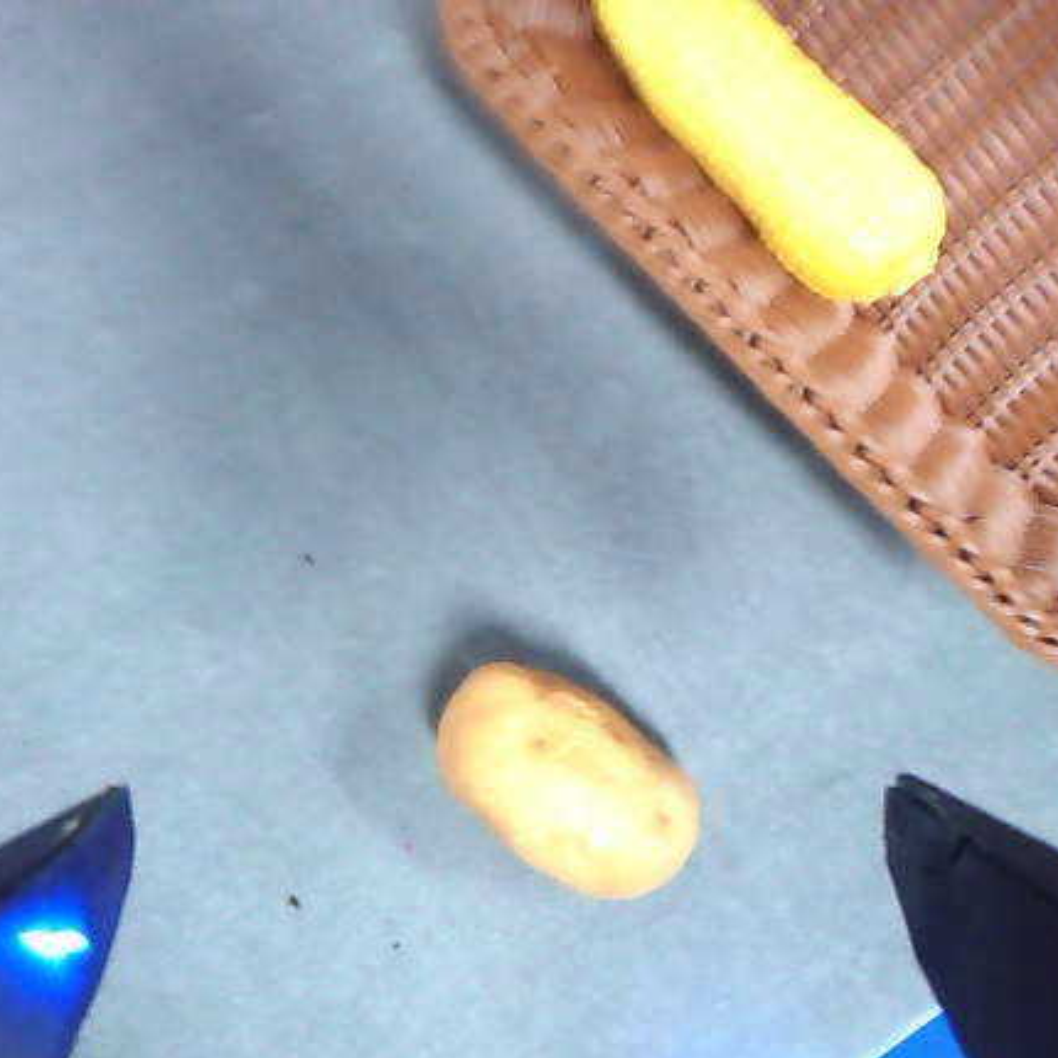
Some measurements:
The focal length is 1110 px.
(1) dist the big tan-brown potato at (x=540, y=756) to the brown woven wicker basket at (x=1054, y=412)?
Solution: Estimated: 20.8 cm.
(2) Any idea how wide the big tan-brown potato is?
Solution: Best guess: 5.4 cm.
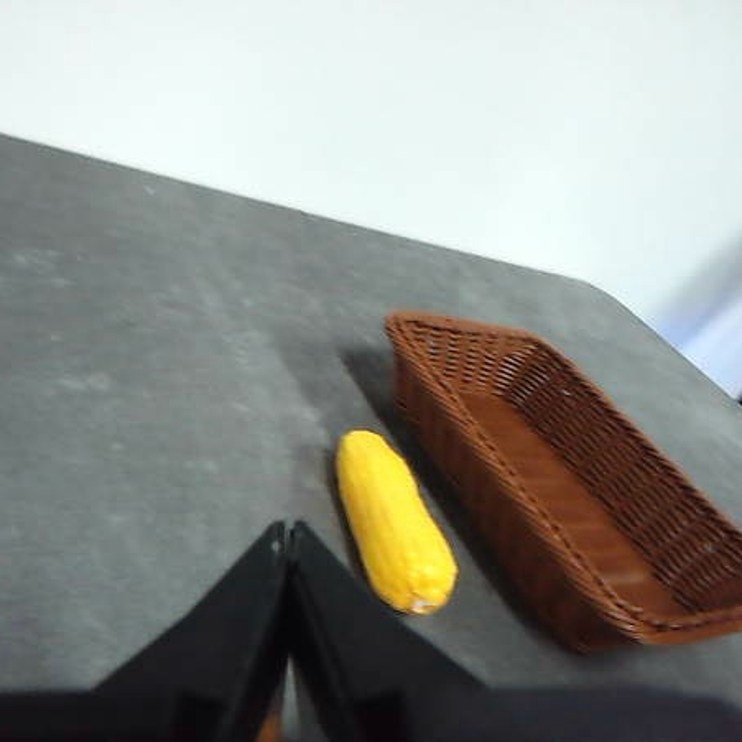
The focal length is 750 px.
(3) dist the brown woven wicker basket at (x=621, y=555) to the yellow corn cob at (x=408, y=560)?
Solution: Estimated: 22.9 cm.
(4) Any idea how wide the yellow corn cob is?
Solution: Best guess: 4.2 cm.
